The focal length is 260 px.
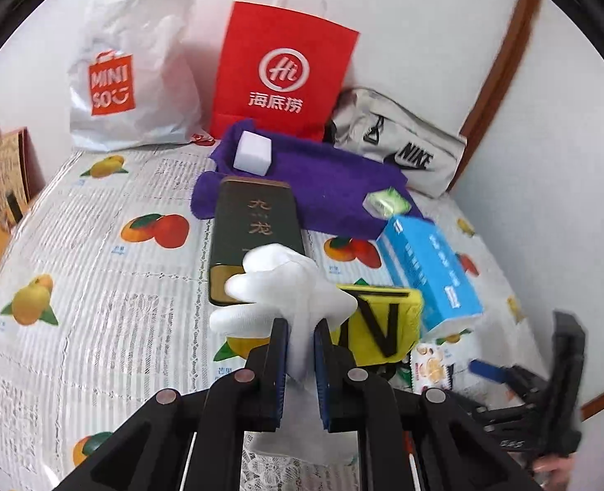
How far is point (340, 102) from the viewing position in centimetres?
48.6

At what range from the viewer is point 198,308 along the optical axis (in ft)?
0.69

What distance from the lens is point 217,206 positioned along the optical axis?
0.22 meters

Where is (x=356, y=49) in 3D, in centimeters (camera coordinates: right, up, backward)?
(12.5, 45.2, -44.5)

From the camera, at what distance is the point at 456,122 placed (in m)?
0.63

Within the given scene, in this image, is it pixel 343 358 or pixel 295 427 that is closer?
pixel 343 358

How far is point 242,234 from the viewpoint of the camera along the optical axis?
20.2 centimetres

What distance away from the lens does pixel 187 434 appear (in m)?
0.06

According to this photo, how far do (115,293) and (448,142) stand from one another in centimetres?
68.4

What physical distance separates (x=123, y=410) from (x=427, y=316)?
0.975ft

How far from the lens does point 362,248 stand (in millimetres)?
339

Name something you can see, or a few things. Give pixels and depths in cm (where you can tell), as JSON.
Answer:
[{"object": "purple towel", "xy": [323, 181], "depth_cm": 42.5}, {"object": "dark tin", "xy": [255, 231], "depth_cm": 20.9}, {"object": "red bag", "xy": [282, 68], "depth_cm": 36.2}, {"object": "white glove", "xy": [286, 296], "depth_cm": 12.7}, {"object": "yellow pouch", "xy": [381, 321]}, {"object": "white sponge", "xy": [253, 154], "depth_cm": 35.3}]

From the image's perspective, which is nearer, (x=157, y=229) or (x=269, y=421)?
(x=269, y=421)

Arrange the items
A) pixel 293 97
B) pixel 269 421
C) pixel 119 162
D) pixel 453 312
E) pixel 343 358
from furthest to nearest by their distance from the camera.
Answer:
pixel 293 97 → pixel 119 162 → pixel 453 312 → pixel 343 358 → pixel 269 421

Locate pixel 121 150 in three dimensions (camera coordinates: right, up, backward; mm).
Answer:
(-309, 171, -336)

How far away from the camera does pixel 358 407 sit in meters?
0.07

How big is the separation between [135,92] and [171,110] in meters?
0.07

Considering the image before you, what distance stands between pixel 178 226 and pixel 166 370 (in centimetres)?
16.4
